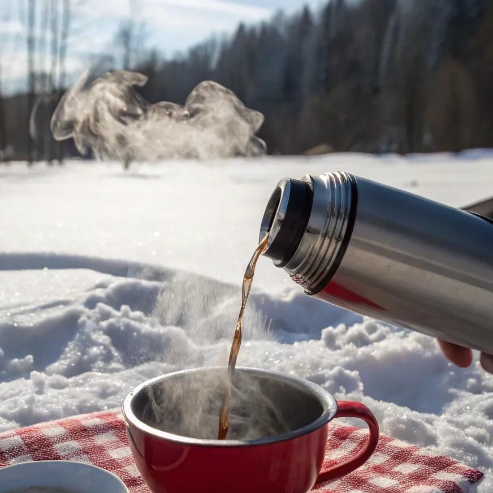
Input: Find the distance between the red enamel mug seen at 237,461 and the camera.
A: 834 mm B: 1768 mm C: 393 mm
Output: C: 393 mm
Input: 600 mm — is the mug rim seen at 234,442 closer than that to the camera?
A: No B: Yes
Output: B: Yes
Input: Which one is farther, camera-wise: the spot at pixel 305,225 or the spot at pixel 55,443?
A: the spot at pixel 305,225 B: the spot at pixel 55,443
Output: B: the spot at pixel 55,443
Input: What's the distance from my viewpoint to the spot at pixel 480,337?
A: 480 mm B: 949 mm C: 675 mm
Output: A: 480 mm
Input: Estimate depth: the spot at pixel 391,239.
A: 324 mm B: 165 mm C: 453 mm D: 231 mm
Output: C: 453 mm
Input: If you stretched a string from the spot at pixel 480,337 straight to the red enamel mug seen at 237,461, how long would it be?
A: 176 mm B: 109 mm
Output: A: 176 mm
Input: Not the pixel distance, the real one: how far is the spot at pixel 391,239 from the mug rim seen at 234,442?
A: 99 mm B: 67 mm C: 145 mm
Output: C: 145 mm
